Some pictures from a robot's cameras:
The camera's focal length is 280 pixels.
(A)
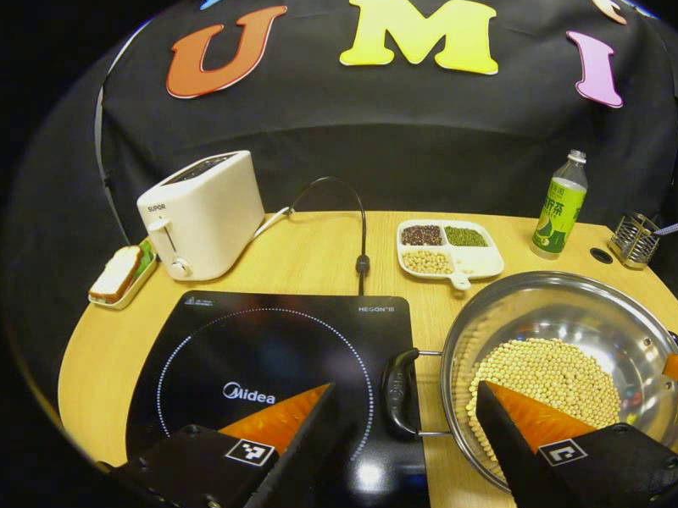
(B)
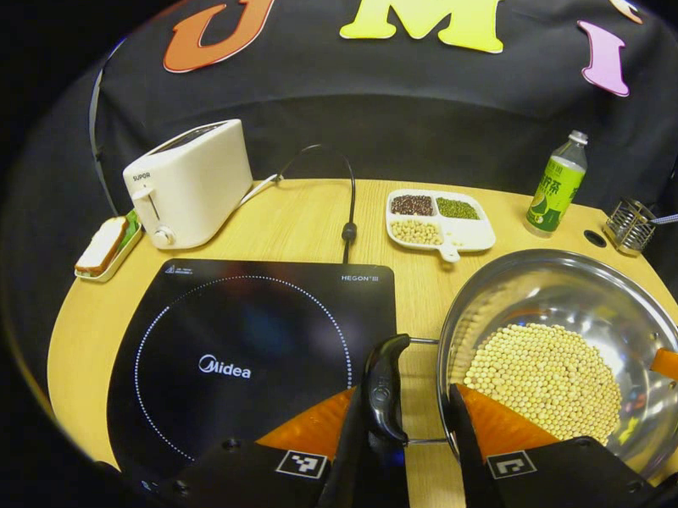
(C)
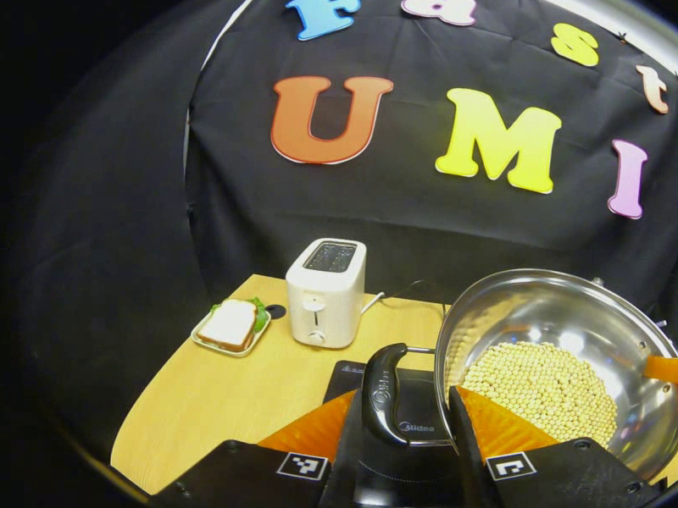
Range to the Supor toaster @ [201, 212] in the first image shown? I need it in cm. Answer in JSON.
{"answer_cm": 32.1}
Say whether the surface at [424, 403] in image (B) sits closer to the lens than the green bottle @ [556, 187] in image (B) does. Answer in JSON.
{"answer": true}
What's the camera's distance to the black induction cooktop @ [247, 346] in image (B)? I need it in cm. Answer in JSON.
{"answer_cm": 18.8}
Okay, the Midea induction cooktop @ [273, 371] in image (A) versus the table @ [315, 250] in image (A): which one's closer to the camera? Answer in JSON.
{"answer": "Midea induction cooktop"}
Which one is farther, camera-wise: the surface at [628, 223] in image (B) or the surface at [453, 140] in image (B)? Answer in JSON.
{"answer": "surface at [453, 140] in image (B)"}
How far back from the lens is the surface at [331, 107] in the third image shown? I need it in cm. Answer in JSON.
{"answer_cm": 60.7}
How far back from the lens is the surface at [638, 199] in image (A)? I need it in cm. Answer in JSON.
{"answer_cm": 37.5}
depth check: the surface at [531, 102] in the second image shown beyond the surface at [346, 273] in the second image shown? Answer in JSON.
{"answer": true}
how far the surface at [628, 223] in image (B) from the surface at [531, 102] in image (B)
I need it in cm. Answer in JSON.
{"answer_cm": 35.1}
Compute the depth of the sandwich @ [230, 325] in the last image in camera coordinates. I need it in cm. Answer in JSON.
{"answer_cm": 46.9}
